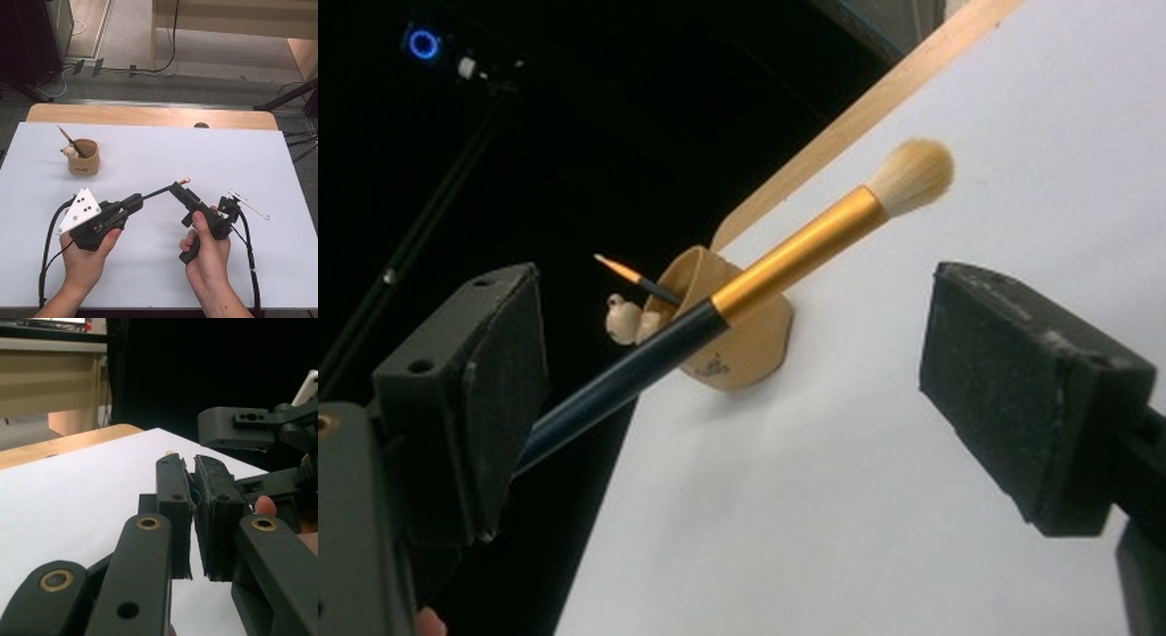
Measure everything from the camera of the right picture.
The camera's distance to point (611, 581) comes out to 16.8 inches.
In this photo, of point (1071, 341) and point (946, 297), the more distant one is point (946, 297).
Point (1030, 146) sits 10.6 inches from the camera.
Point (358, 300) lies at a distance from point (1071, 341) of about 46.7 inches.
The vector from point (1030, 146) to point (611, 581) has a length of 15.4 inches.
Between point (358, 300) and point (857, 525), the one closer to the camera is point (857, 525).
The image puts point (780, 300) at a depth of 14.7 inches.
